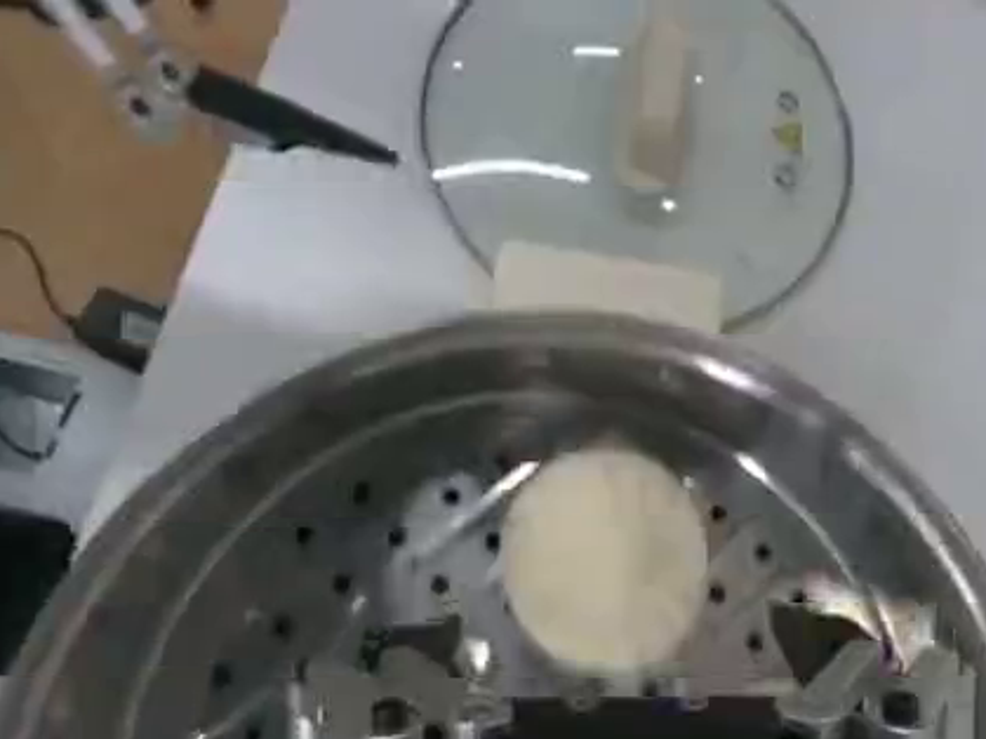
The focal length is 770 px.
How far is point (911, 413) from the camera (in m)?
0.482
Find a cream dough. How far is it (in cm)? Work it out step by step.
Pixel: (605, 537)
Edge pixels: (605, 448), (605, 671)
Size in pixels = 671 - 448 = 223 px
True size ≈ 7.6 cm
Depth = focal length · true size / size in pixels = 770 · 7.6 / 223 = 26.2 cm
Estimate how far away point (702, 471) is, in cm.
29.9
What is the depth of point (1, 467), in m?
0.915
